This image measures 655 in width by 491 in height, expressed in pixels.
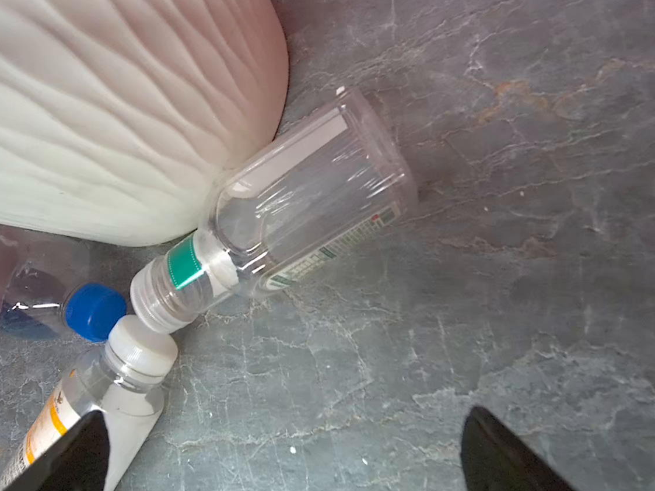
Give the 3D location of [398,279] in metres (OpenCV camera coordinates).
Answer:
(0.037, 0.016, 0.223)

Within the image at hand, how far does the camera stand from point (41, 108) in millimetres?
122

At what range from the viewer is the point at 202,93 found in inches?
6.97

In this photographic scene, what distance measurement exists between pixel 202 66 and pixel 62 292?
0.160 metres

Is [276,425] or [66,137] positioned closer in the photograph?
[66,137]

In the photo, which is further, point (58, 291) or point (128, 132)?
point (58, 291)

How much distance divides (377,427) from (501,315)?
0.266 ft

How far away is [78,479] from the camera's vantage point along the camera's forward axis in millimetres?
82

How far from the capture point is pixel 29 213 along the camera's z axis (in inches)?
6.61

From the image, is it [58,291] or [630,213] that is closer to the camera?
[630,213]

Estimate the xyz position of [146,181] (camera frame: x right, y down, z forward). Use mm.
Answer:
(-92, -30, 187)

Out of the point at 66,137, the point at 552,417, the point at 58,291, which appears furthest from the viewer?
the point at 58,291

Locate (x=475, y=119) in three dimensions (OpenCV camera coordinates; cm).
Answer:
(8.1, -6.7, 22.7)

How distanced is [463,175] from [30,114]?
203mm

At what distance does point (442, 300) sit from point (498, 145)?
0.274 feet

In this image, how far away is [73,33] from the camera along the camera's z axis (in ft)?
0.374

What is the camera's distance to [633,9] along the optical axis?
215 millimetres

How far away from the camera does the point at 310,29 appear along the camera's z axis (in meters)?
0.268

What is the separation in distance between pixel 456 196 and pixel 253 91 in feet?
0.412

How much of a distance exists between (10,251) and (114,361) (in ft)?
0.333

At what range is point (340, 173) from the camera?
183 mm

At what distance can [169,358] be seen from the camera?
0.730 feet

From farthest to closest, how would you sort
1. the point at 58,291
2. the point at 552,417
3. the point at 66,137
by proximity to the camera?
the point at 58,291
the point at 552,417
the point at 66,137
